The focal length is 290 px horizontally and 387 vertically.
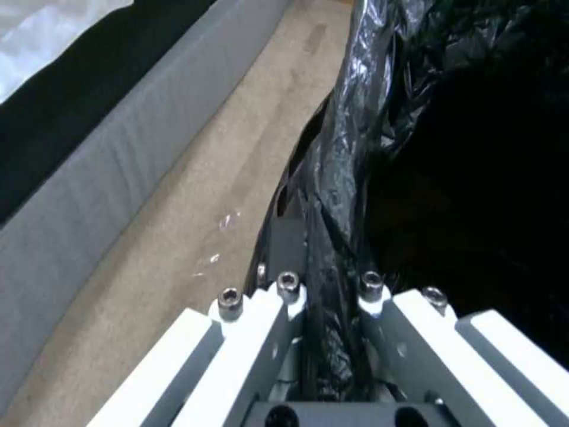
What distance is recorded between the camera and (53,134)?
387 mm

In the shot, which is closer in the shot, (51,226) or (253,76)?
(51,226)

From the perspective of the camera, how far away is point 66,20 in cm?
32.8

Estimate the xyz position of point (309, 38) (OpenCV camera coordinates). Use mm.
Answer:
(89, -477, 1051)

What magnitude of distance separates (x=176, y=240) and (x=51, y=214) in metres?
0.213

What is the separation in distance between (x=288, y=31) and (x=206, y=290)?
828 mm

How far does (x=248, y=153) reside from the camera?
722 mm

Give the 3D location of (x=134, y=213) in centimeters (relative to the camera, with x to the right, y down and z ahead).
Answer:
(-30.4, 0.0, 58.1)

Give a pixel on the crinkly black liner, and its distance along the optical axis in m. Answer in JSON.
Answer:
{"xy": [332, 196], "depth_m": 0.107}

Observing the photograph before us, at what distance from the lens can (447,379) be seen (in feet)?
0.216

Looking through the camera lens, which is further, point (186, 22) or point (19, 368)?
point (186, 22)

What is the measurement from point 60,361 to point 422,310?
56.6cm

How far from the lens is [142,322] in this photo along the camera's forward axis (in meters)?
0.495

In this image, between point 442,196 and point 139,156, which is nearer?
point 442,196

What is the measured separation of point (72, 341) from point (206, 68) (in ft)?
1.644

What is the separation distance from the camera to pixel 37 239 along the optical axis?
0.395 m

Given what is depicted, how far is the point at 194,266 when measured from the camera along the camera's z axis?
555 millimetres

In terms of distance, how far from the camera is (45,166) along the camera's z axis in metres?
0.389
